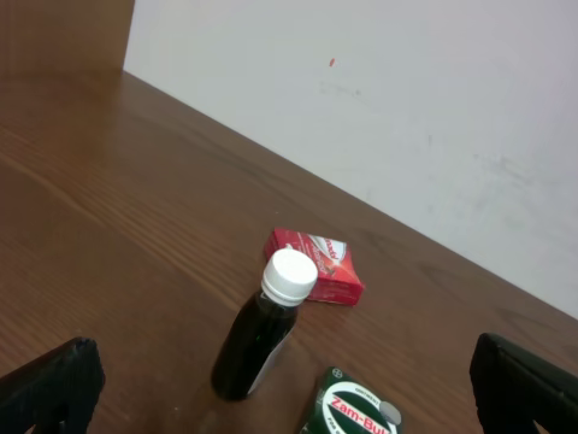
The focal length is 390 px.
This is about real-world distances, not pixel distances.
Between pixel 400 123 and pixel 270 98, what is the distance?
0.210m

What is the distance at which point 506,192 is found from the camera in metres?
0.559

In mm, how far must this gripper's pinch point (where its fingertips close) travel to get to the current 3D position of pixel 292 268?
129

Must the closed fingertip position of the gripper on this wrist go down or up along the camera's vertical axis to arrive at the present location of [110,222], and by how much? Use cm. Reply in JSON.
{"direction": "up", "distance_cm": 2.9}

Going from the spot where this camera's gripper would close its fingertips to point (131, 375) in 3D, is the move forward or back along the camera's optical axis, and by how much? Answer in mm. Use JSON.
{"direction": "forward", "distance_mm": 158}

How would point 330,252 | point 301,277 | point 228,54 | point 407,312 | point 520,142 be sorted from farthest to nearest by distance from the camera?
point 228,54, point 520,142, point 407,312, point 330,252, point 301,277

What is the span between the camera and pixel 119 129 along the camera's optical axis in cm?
52.2

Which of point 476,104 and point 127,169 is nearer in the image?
point 127,169

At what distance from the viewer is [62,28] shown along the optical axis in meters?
0.564

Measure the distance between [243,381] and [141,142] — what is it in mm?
370

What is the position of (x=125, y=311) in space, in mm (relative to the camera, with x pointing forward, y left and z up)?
(290, 123, -71)

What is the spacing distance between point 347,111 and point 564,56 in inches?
10.81

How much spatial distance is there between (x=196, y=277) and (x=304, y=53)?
1.310ft

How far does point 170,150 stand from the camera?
0.530 metres

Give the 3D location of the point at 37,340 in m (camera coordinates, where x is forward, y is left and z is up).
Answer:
(0.246, 0.163, -0.080)

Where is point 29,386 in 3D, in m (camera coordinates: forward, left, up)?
(0.069, 0.047, -0.031)

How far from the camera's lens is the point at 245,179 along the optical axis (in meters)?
0.544

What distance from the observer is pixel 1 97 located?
474 mm

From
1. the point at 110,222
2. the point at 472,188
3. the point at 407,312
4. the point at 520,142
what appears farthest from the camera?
the point at 472,188

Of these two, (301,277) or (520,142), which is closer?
(301,277)

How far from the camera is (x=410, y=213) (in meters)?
0.621

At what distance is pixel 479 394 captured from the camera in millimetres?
93

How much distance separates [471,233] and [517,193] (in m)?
0.084

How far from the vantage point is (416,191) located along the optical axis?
0.604 meters

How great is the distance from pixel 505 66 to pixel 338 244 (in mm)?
325

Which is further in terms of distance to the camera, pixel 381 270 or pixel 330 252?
pixel 381 270

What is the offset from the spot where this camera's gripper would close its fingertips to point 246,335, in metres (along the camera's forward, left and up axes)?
(0.141, 0.022, -0.038)
